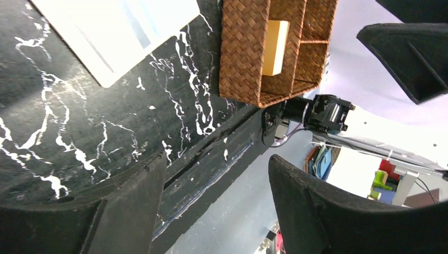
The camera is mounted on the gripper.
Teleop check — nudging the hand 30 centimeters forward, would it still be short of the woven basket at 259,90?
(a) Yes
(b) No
b
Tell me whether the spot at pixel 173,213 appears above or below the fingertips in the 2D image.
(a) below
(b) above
a
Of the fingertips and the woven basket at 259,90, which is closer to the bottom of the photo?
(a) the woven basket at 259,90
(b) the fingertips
b
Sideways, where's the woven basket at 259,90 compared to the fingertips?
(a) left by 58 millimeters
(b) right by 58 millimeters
b
